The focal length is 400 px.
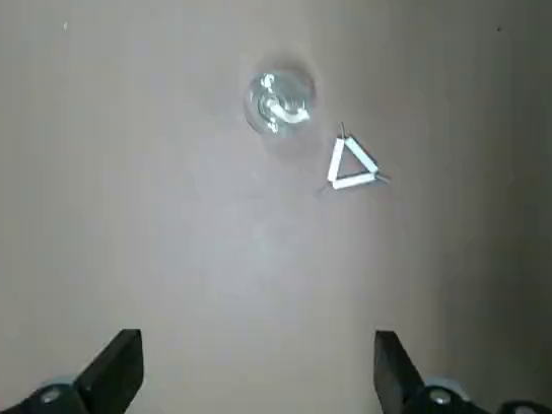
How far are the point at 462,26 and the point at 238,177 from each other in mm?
336

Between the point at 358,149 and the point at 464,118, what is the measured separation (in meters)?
0.139

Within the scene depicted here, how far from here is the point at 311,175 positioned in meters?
0.533

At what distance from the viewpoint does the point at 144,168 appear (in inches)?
21.52

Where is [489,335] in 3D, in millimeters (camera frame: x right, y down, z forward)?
(318, 191, 576)

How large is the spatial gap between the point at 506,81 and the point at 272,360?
1.674 ft

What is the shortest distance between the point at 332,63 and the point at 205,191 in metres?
0.238

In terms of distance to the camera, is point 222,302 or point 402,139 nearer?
point 402,139

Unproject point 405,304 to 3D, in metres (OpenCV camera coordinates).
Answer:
(0.190, 0.144, 0.573)

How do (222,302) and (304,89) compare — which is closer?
(304,89)

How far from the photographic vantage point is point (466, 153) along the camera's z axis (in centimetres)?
51.1

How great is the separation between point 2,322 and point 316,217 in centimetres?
52.7

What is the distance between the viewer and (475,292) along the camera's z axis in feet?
1.838

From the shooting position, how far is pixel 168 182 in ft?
1.801

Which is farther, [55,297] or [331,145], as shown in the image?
[55,297]

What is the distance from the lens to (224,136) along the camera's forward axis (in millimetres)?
527

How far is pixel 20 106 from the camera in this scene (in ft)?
1.756

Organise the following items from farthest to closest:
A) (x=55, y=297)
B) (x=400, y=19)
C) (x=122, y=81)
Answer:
(x=55, y=297), (x=122, y=81), (x=400, y=19)

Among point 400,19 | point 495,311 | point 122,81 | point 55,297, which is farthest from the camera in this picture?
point 55,297

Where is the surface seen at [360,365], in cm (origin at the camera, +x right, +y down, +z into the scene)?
(13.1, 24.6, 60.5)

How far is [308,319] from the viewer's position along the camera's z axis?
23.22 inches

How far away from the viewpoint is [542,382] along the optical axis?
590 millimetres

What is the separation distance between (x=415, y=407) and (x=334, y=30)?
475mm
